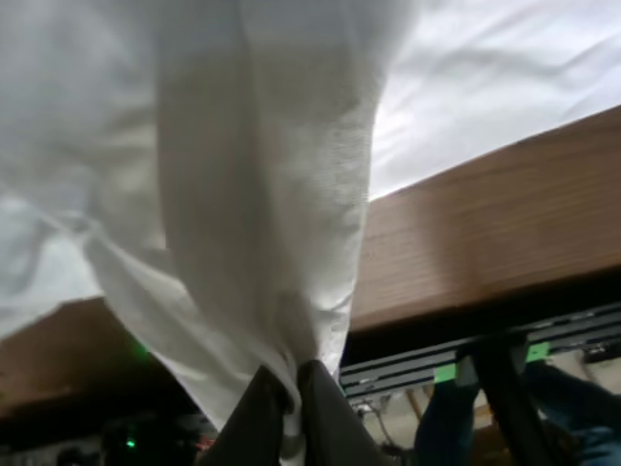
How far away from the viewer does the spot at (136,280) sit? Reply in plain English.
From the lens, the spot at (136,280) is about 159 mm away.

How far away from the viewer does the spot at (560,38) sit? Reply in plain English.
From the lens, the spot at (560,38) is about 150 mm away.

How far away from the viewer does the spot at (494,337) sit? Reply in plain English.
From the lens, the spot at (494,337) is about 279 mm away.

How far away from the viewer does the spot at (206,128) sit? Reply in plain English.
From the lens, the spot at (206,128) is about 143 mm away.

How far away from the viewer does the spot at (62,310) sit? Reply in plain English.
From the lens, the spot at (62,310) is about 223 mm away.

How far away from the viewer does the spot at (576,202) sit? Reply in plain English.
From the lens, the spot at (576,202) is about 219 mm away.

